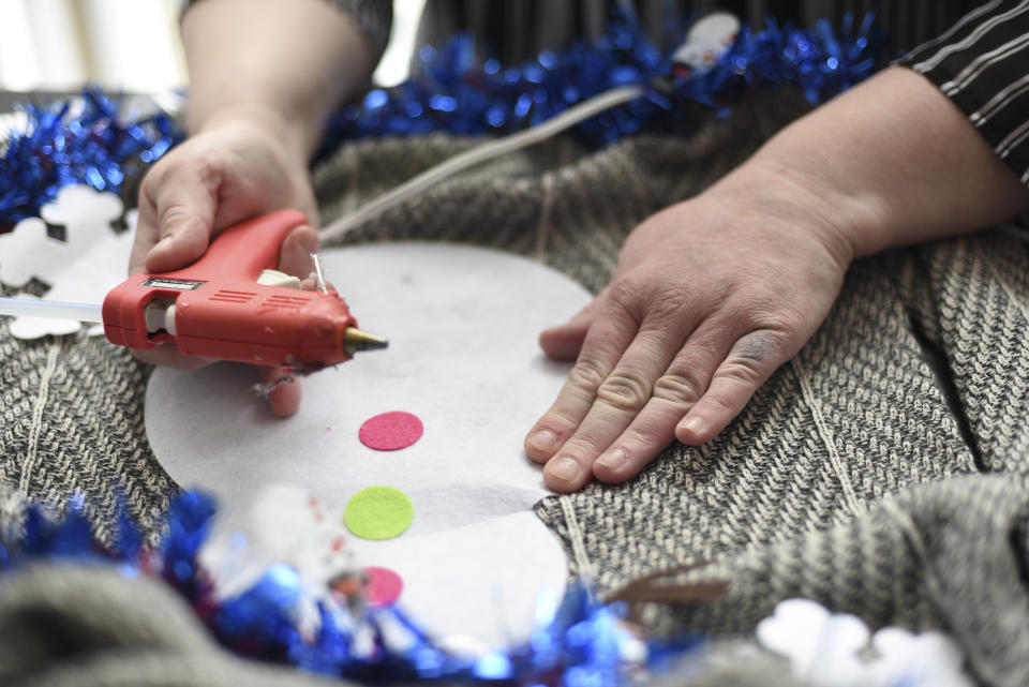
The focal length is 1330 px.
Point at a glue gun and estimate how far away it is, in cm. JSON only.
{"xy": [238, 304], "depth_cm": 60.9}
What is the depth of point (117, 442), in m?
0.671
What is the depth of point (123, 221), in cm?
80.2
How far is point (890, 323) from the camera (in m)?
0.709
